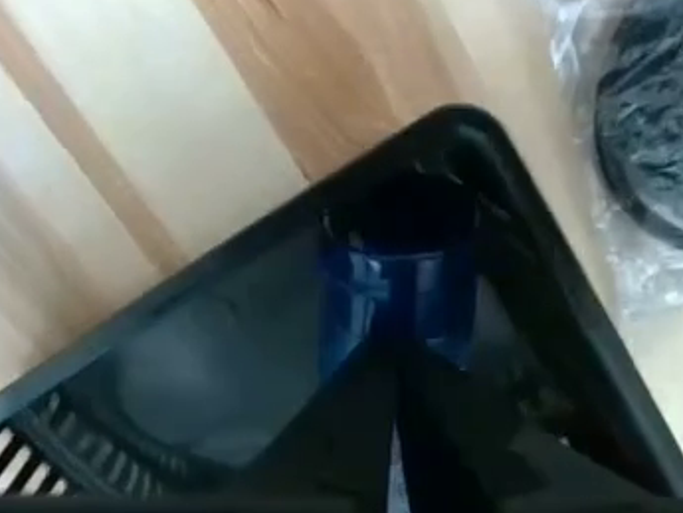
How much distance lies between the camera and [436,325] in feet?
0.36

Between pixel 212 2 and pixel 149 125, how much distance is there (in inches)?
1.17

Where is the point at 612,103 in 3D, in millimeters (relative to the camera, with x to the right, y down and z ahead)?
(56, -32, 133)

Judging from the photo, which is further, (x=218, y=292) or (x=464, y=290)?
(x=218, y=292)

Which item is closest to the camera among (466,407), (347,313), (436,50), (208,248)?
(466,407)

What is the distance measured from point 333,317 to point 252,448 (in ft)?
0.26

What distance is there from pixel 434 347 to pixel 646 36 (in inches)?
2.99

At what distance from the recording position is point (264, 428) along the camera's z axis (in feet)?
0.57

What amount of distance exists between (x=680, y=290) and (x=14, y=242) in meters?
0.16

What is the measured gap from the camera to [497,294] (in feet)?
0.48

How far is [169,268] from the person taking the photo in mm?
154

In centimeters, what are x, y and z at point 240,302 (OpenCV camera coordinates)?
(-2.5, 1.1, 15.6)

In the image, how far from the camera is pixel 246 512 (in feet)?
0.11

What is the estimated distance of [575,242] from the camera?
148 millimetres

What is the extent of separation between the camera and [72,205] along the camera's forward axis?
148 millimetres

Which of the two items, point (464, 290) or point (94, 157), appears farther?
point (94, 157)

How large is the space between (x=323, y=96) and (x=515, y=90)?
1.58 inches

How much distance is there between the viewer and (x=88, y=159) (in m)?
0.14

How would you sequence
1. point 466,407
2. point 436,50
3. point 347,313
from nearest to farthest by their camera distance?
point 466,407, point 347,313, point 436,50

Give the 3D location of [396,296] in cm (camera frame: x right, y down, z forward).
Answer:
(0.9, 0.7, 10.6)

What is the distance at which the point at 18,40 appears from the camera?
13.3 centimetres

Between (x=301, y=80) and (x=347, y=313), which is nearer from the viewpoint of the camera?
(x=347, y=313)

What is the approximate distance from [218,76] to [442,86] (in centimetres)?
4.7
